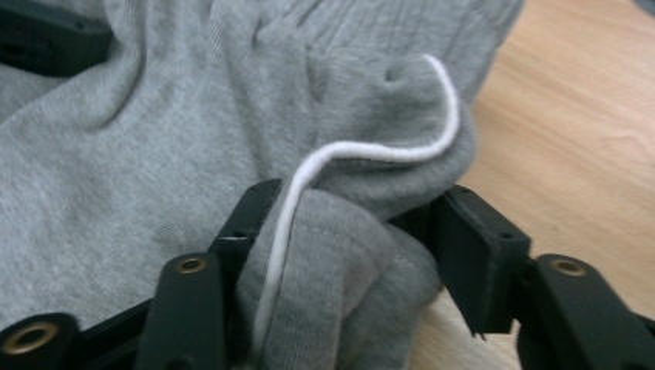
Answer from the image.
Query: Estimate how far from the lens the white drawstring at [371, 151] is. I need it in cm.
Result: 8.2
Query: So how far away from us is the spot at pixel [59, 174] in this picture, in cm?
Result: 10.7
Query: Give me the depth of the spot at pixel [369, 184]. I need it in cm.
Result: 8.4
